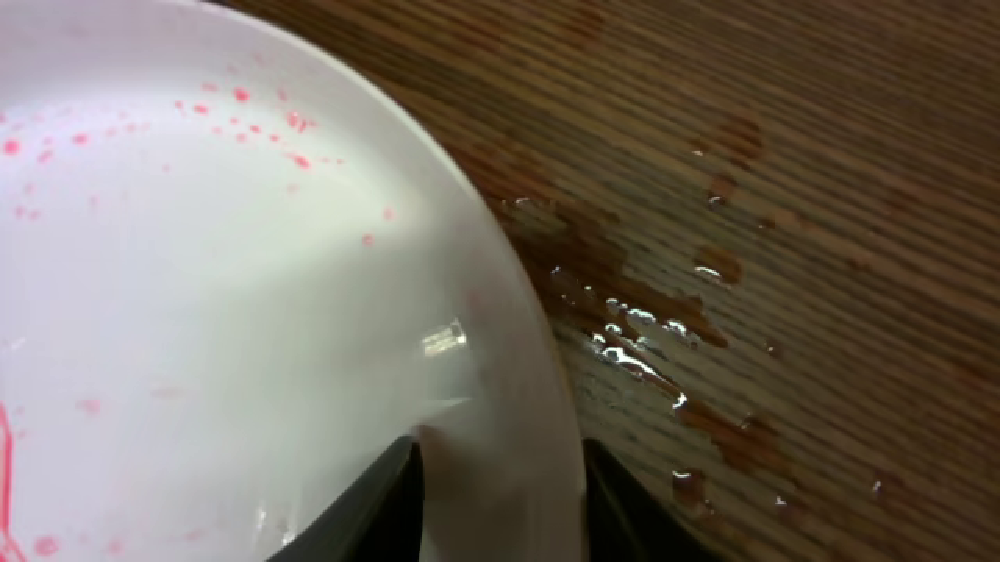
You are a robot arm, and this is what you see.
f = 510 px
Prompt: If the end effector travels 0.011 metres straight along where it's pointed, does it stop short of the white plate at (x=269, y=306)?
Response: yes

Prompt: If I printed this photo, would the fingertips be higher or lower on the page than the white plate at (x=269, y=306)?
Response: lower

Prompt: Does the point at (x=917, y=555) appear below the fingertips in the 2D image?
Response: yes

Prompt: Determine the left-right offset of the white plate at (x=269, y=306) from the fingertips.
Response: left by 4.7 centimetres

